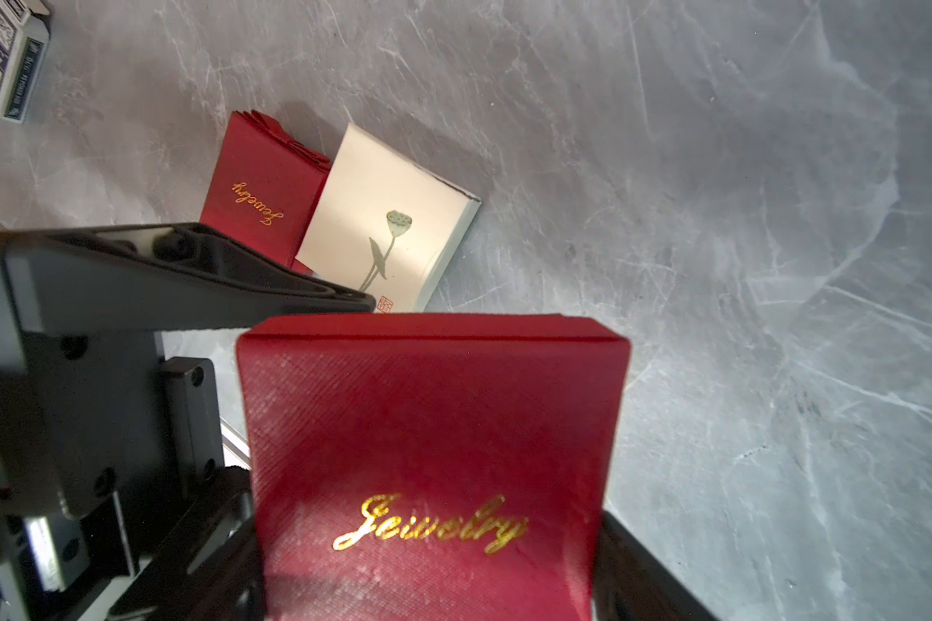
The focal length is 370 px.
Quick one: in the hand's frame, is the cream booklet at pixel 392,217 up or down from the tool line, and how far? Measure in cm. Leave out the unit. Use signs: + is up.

4.1

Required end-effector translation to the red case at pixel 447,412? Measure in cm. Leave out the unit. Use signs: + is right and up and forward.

(0.3, 3.8, -0.2)

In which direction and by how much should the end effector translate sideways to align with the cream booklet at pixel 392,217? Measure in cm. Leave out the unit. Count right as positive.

-2.4

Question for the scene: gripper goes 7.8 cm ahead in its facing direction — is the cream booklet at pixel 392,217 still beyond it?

Yes

